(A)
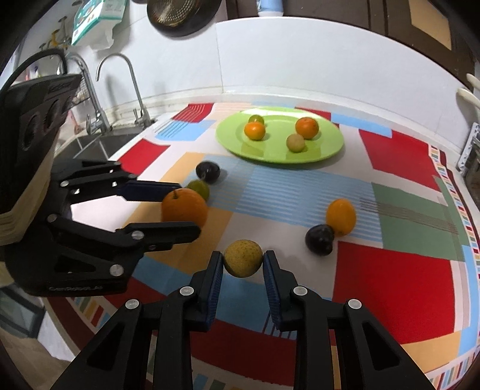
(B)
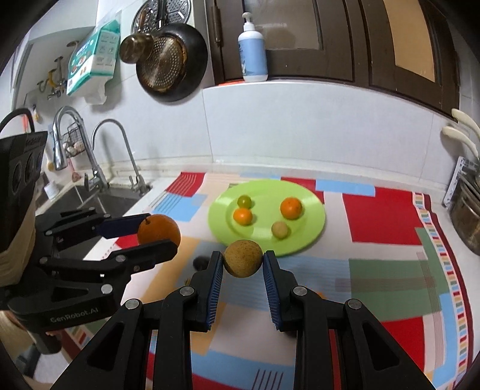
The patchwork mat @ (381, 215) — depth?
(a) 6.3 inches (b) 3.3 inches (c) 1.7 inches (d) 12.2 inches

(d) 12.2 inches

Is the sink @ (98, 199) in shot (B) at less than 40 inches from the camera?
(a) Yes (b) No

(a) Yes

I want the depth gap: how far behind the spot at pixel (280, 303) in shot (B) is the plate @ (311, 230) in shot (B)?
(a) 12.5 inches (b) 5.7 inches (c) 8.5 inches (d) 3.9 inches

(c) 8.5 inches

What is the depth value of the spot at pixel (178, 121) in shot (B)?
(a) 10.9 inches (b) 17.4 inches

(b) 17.4 inches

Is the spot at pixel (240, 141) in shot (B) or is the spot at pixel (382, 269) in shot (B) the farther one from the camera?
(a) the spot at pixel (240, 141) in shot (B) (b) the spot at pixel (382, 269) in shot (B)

(a) the spot at pixel (240, 141) in shot (B)

